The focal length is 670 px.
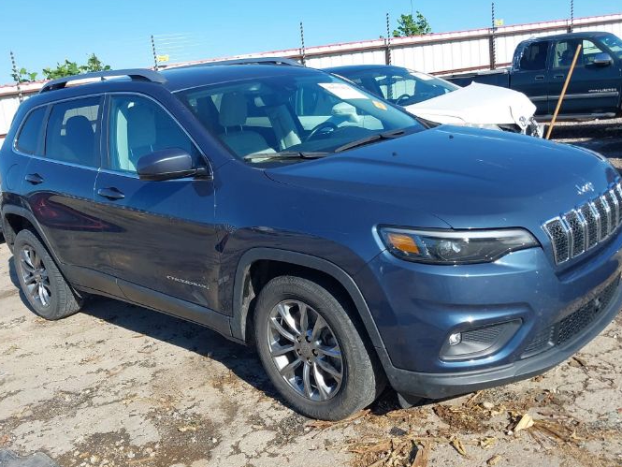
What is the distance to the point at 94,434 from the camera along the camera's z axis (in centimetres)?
382

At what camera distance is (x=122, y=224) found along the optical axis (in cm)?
429

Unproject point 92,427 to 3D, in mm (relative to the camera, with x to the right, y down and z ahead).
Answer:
(-1283, 1135, 3913)

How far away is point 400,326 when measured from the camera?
2984mm

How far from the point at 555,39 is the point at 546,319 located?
1056 cm

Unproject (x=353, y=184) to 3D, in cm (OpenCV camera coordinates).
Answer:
(20, -23, 324)

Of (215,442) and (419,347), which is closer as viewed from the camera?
(419,347)

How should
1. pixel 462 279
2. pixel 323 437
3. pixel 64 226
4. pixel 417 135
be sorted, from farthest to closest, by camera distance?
1. pixel 64 226
2. pixel 417 135
3. pixel 323 437
4. pixel 462 279

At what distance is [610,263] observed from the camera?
131 inches

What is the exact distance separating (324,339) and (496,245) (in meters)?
1.02

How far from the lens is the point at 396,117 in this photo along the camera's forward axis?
15.0ft

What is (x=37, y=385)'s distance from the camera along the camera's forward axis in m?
4.60

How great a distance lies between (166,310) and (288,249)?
1.33 metres

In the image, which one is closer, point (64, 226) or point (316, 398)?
point (316, 398)

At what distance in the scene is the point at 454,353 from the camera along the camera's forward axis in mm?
2975

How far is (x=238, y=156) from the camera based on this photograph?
375 centimetres

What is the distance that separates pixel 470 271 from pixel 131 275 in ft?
7.91

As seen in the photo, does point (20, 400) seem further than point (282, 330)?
Yes

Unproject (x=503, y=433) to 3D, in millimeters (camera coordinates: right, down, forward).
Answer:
(948, 984, 3286)

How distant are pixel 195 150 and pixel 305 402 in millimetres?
1546

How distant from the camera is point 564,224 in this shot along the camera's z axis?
3.06 meters

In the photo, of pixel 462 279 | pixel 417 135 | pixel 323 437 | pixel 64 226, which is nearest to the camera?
pixel 462 279

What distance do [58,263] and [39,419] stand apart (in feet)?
4.96
